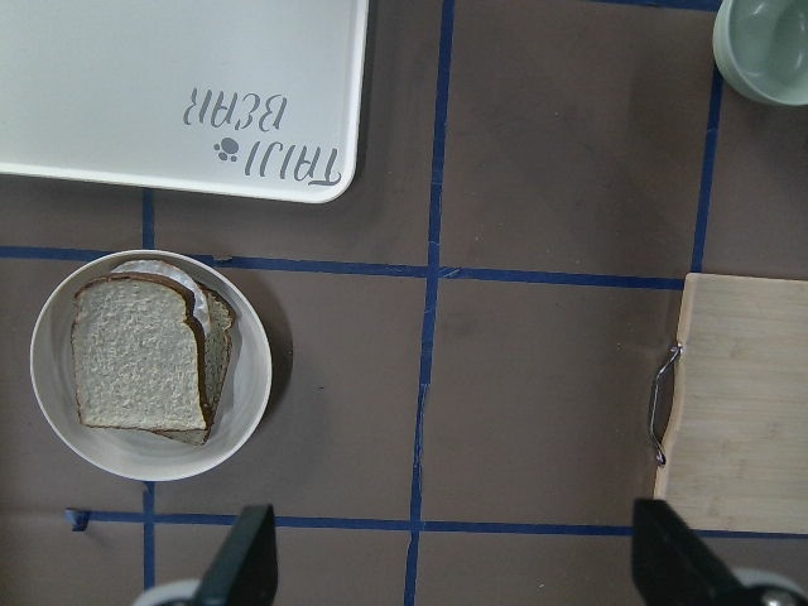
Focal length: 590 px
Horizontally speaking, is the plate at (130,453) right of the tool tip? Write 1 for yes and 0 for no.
0
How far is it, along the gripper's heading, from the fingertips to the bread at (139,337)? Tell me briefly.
30.4 centimeters from the fingertips.
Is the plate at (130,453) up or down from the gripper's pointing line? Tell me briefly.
The gripper should go down.
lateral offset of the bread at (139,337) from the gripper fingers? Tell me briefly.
Something like 22.4 centimeters left.
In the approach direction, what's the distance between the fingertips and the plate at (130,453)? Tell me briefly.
34.0 centimeters forward.
